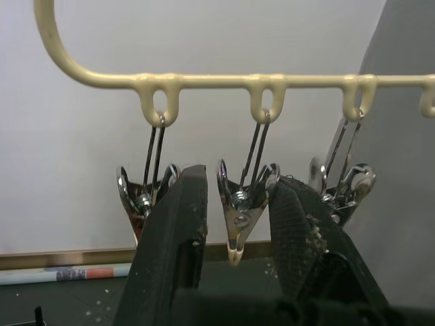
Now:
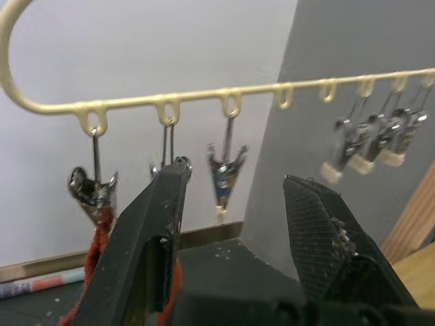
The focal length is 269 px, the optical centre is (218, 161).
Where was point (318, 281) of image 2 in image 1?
on the gripper
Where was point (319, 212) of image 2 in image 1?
on the gripper
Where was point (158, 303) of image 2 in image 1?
on the gripper
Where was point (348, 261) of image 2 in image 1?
on the gripper
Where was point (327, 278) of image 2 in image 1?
on the gripper
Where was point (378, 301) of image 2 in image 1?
on the gripper
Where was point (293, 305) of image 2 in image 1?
on the gripper
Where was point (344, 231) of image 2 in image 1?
on the gripper
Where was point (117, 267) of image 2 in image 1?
on the gripper
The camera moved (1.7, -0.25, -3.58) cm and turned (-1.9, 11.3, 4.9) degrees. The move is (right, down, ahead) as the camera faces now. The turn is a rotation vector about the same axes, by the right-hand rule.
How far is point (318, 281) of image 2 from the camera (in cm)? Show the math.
In image 1: it moves with the camera, so can't triangulate
Depth ≈ 7.3 cm
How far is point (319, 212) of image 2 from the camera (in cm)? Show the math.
In image 1: it moves with the camera, so can't triangulate
Depth ≈ 7.7 cm
